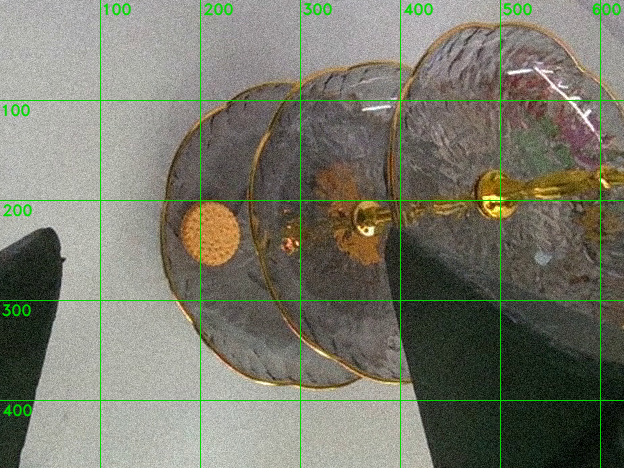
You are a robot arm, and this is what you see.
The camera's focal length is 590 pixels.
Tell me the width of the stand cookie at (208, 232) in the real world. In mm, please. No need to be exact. 46
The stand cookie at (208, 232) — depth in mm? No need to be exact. 446
